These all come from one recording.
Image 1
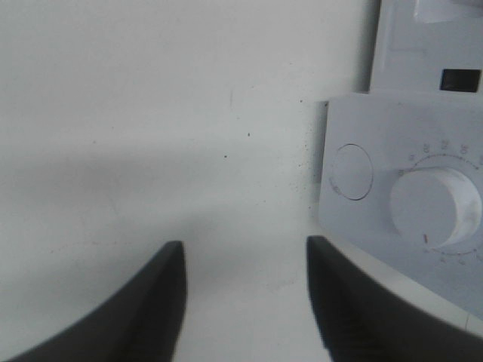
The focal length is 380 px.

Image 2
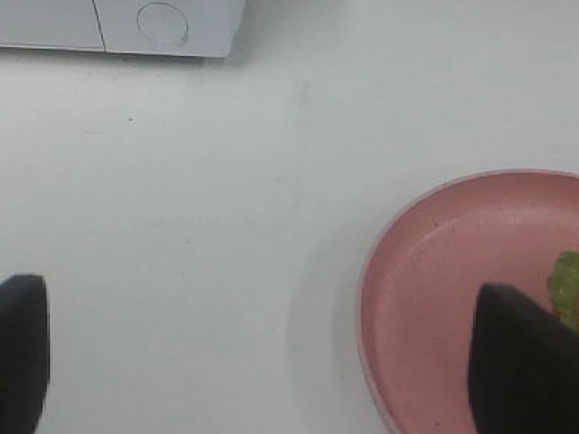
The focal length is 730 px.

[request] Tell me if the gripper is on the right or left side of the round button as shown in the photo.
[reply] right
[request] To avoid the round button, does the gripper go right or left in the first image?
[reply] left
